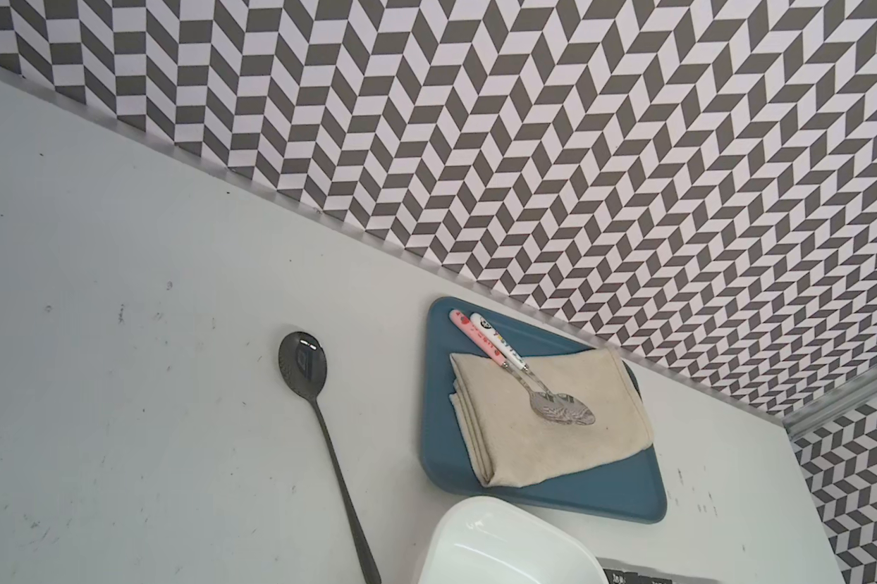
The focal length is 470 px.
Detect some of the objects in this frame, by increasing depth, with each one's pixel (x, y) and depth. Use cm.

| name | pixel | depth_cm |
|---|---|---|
| beige folded cloth | [508, 444] | 47.3 |
| spoon with patterned handle | [548, 408] | 52.3 |
| spoon with patterned handle | [574, 411] | 54.1 |
| blue tray | [632, 488] | 55.8 |

